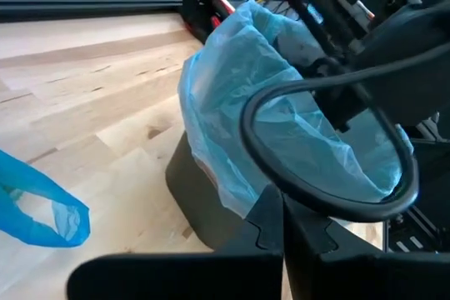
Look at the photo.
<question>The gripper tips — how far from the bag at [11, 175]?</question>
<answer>20.2 centimetres</answer>
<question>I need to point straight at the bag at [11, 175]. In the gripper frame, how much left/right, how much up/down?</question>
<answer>left 18.5 centimetres; down 2.5 centimetres</answer>
